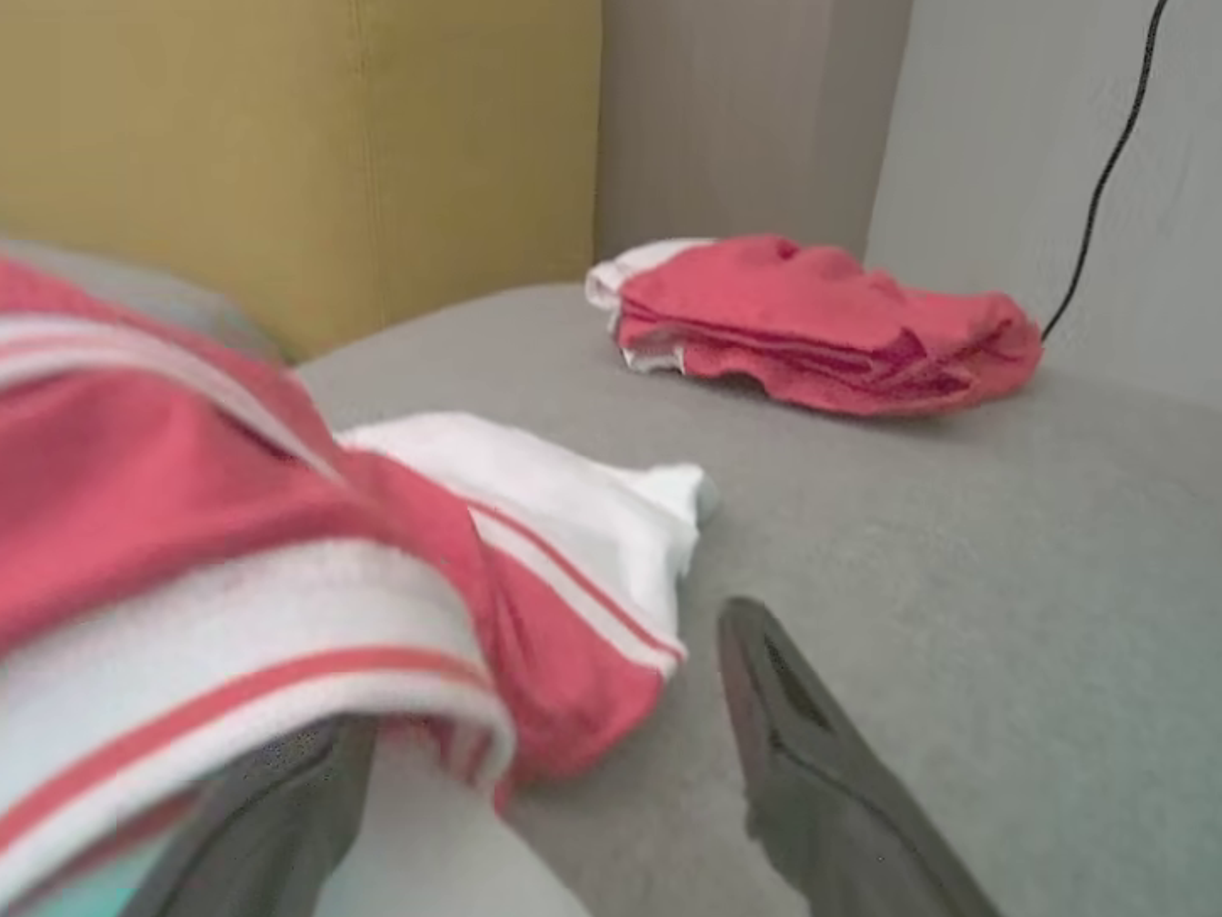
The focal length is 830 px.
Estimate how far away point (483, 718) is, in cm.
10.2
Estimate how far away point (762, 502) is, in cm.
27.0
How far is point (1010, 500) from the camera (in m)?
0.282
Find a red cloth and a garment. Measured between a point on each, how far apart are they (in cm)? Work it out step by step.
Red cloth: pixel (853, 343), depth ≈ 30.9 cm
Garment: pixel (56, 537), depth ≈ 9.1 cm
Difference in the image plane ≈ 18.6 cm
Depth difference = 30.9 − 9.1 = 21.8 cm
Distance = √(difference in the image plane² + depth difference²) = √(18.6² + 21.8²) = 28.7 cm
